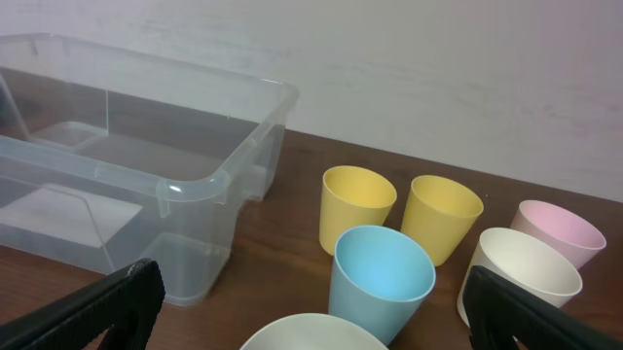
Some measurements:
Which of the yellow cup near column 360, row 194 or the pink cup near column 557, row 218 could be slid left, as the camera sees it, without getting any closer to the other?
the yellow cup
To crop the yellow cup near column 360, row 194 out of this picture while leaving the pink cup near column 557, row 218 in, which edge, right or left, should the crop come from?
left
